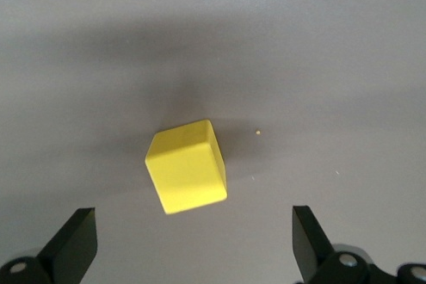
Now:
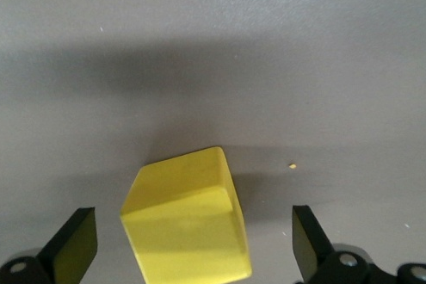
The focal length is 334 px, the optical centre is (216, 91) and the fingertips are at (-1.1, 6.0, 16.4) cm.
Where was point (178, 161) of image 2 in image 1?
[180, 130]
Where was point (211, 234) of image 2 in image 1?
[201, 171]
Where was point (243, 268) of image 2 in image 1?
[222, 193]
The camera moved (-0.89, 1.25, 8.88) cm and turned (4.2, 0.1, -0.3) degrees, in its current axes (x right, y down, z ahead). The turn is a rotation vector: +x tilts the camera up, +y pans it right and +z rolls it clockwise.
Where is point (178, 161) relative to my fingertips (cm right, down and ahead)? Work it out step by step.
Match in image 1: (180, 130)
Lens distortion: small
With the camera's turn undone = (180, 130) rotated by (-4.2, -0.1, 0.3) degrees = (179, 155)
Parallax in y = 155 - 161 = -6 px, too small to triangulate
Estimated depth ≈ 18.3 cm
Right of the camera = (x - centre x) · depth / focal length = (178 - 216) · 18.3 / 334 = -2.1 cm
Down from the camera = (y - centre y) · depth / focal length = (161 - 91) · 18.3 / 334 = 3.8 cm
Offset = (right, down, depth) - fingertips = (-2.1, 3.8, 18.3) - (-1.1, 6.0, 16.4) = (-1.0, -2.2, 1.9) cm
Would the fingertips close on that exact spot? no
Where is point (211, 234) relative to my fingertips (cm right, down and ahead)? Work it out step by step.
Match in image 1: (201, 171)
Lens distortion: small
With the camera's turn undone = (201, 171) rotated by (-4.2, -0.1, 0.3) degrees = (200, 197)
Parallax in y = 197 - 234 = -37 px
Pixels from centre = 197 - 91 = 106 px
Depth = (focal length · move down - pixels from centre · move ahead) / parallax = (334 · 1.25 - 106 · 8.88) / (-37) = (417.5 - 941.28) / (-37) = -523.78 / (-37) = 14.2 cm
Right of the camera = (x - centre x) · depth / focal length = (211 - 216) · 14.2 / 334 = -0.2 cm
Down from the camera = (y - centre y) · depth / focal length = (234 - 91) · 14.2 / 334 = 6.1 cm
Offset = (right, down, depth) - fingertips = (-0.2, 6.1, 14.2) - (-1.1, 6.0, 16.4) = (0.9, 0.1, -2.2) cm
Would the fingertips close on that exact spot? yes
